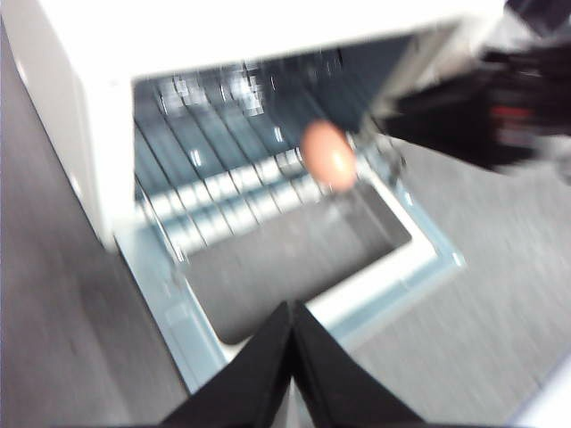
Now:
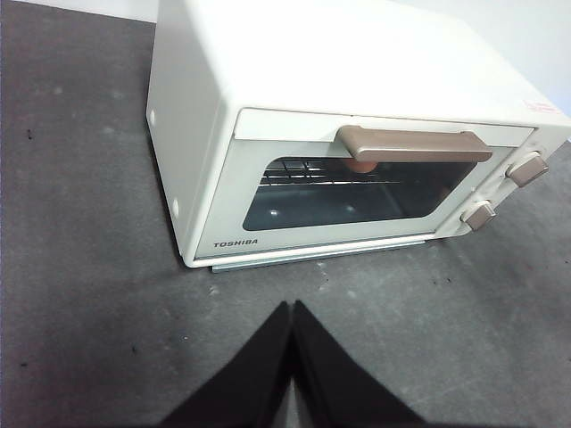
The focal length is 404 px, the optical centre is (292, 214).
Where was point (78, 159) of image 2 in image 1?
out of view
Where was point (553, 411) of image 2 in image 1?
[493, 296]
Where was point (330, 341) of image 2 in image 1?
on the gripper
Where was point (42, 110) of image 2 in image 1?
out of view
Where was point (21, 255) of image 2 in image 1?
out of view
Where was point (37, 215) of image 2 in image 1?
out of view
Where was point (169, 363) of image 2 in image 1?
[114, 347]
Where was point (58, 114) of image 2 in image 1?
out of view
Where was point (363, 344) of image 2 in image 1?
[311, 277]
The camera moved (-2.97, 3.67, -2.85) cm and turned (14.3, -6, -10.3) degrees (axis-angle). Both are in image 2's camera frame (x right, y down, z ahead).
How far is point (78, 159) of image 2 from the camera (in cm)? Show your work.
Match in image 1: out of view, so can't triangulate
Depth by eye ≈ 42.3 cm
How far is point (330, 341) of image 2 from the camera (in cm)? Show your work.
Match in image 1: it moves with the camera, so can't triangulate
Depth by eye ≈ 9.2 cm
